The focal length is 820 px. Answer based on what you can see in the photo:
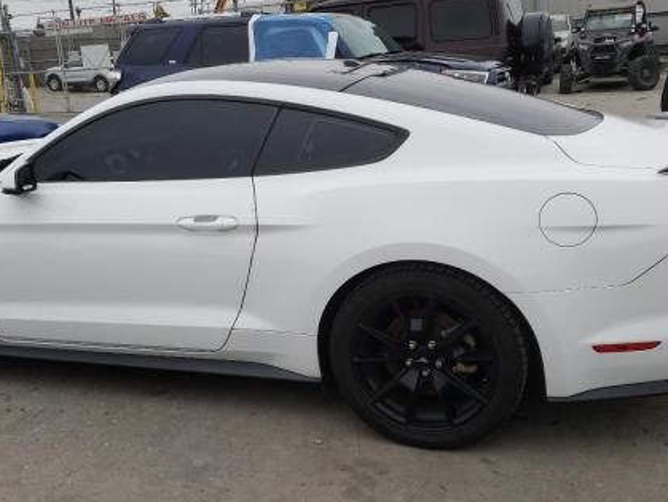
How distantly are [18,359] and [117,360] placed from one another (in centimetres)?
107

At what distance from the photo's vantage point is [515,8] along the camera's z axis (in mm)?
12656

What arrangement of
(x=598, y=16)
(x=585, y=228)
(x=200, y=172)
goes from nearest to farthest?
(x=585, y=228) → (x=200, y=172) → (x=598, y=16)

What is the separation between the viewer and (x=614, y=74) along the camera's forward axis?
789 inches

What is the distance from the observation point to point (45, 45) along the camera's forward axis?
24.7 metres

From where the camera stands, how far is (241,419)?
362 centimetres

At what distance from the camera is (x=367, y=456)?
3250 mm

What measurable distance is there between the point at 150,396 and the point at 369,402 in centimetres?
118

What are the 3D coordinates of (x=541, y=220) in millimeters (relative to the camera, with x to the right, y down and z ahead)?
(724, -105, 2958)

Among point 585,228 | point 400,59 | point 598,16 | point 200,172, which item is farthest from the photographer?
point 598,16

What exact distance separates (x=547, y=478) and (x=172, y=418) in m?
1.61

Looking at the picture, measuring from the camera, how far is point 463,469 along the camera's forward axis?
3.14 m

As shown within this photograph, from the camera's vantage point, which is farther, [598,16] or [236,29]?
[598,16]

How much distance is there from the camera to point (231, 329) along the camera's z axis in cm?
344

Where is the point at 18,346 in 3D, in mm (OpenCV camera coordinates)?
(-1539, 466, 3906)

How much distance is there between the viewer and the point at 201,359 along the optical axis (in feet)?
11.8

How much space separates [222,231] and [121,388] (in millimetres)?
1149

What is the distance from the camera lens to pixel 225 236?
11.0 ft

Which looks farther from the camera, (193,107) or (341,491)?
(193,107)

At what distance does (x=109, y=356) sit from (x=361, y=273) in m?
1.32

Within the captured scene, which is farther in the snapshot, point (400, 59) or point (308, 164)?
point (400, 59)

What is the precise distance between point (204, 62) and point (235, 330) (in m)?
6.67

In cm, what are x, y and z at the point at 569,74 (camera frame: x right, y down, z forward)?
(550, -413, 1991)
